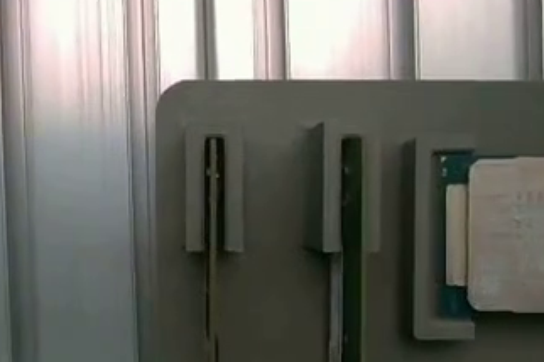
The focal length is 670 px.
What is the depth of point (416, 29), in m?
0.202
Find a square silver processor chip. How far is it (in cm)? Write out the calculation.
Pixel: (539, 247)
Edge pixels: (541, 158), (541, 312)
Apparent size = 312 - 158 = 154 px
Physical size ≈ 4.3 cm
Distance = focal length · physical size / apparent size = 670 · 4.3 / 154 = 18.7 cm
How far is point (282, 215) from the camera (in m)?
0.197
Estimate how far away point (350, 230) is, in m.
0.176
